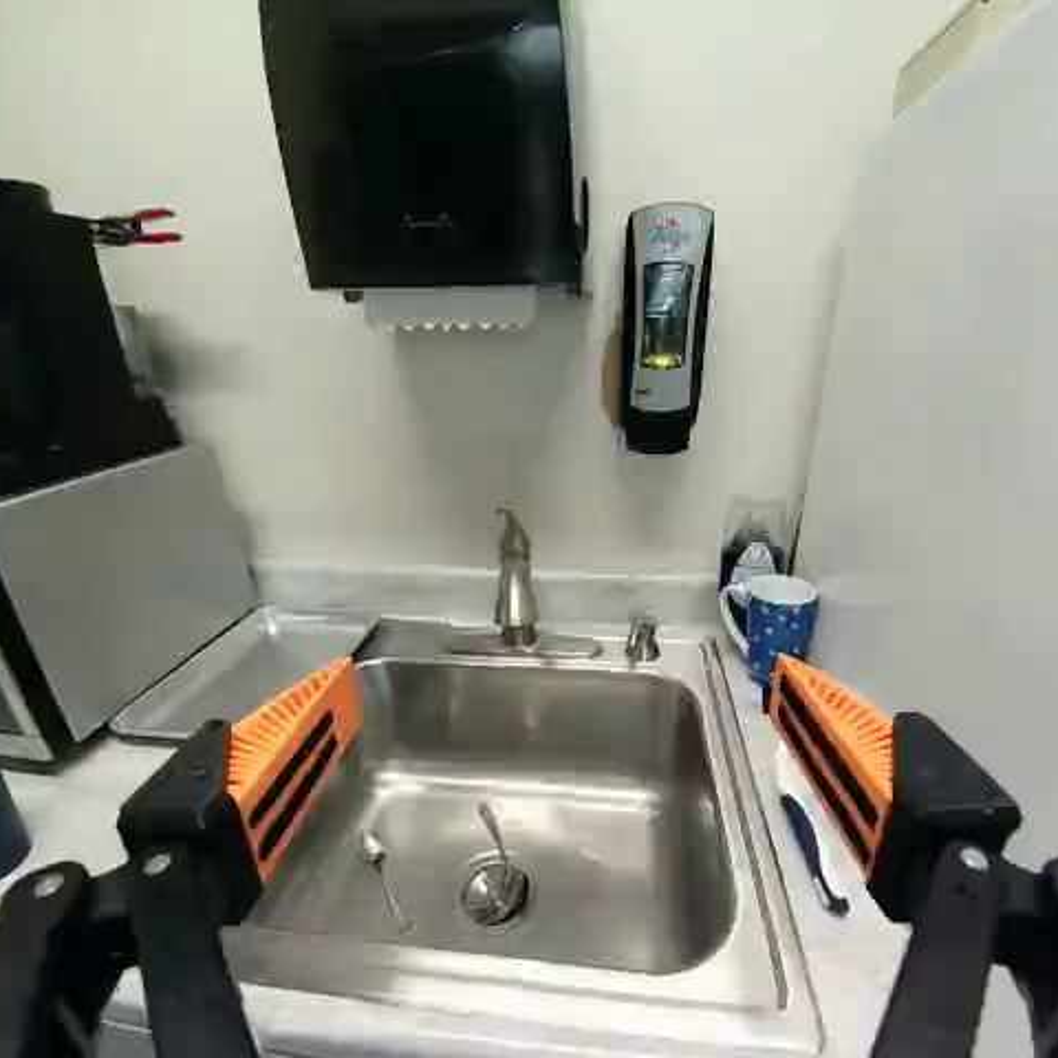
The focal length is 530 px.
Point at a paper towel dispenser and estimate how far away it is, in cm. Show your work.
Position in the image: (419, 109)
Edge pixels: (281, 146), (570, 140)
Apparent size = sqrt((570 - 281)**2 + (146 - 140)**2) = 289 px
Actual size ~ 29.1 cm
Distance = focal length * actual size / apparent size = 530 * 29.1 / 289 = 53.4 cm
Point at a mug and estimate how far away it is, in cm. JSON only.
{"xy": [783, 605], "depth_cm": 68.6}
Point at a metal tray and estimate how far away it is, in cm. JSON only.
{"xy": [272, 649], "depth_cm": 86.2}
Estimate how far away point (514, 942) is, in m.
0.638
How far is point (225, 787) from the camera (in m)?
0.117
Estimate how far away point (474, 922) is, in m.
0.663
